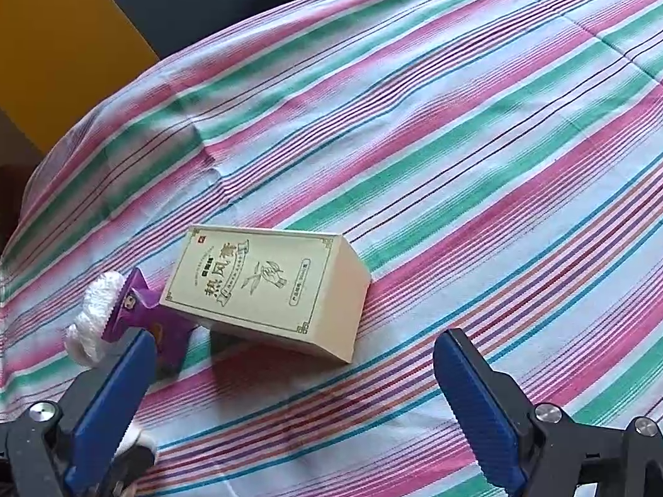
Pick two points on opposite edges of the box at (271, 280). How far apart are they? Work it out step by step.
Real size ≈ 10.3 cm
Endpoints: (178, 258), (363, 303)
Size in pixels = √((363 − 178)² + (303 − 258)²) = 190 px
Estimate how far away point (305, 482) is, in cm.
16.4
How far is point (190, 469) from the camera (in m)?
0.192
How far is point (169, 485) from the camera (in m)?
0.190
